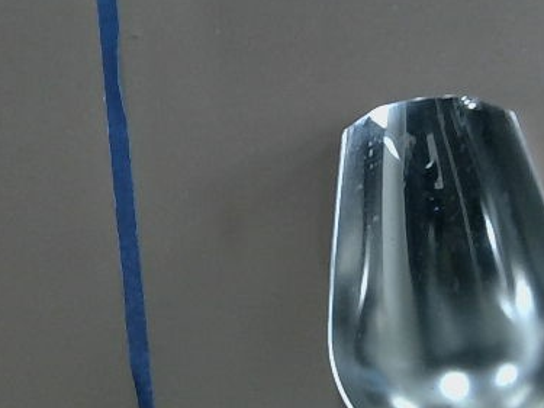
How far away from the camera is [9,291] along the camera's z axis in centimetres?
33.6

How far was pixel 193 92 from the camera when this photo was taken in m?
0.31

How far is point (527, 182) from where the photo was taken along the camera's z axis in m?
0.27

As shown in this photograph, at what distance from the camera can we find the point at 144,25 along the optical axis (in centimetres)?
31.5

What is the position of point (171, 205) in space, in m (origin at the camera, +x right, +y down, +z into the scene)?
(-0.046, 0.001, 0.317)

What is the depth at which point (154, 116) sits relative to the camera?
1.038 ft

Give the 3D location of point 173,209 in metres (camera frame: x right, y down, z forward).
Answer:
(-0.045, 0.003, 0.317)

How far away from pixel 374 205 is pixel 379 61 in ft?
0.21

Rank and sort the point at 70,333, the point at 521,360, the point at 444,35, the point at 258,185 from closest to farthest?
the point at 521,360 → the point at 444,35 → the point at 258,185 → the point at 70,333

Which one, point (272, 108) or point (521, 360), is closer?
point (521, 360)

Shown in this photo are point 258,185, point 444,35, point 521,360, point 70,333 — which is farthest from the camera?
point 70,333

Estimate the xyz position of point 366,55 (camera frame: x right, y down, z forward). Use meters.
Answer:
(0.042, -0.065, 0.294)

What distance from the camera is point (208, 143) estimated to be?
1.022 ft

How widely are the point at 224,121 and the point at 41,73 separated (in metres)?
0.09

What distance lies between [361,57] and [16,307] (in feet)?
0.66

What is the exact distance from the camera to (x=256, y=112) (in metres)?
0.31

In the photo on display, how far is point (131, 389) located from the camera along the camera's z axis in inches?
12.81

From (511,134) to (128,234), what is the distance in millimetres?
179

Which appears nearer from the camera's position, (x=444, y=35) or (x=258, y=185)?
(x=444, y=35)

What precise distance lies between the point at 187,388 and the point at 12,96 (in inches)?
6.31

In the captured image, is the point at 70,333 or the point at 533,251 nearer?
the point at 533,251

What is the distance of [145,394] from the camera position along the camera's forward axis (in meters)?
0.32

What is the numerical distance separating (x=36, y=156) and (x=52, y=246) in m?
0.04
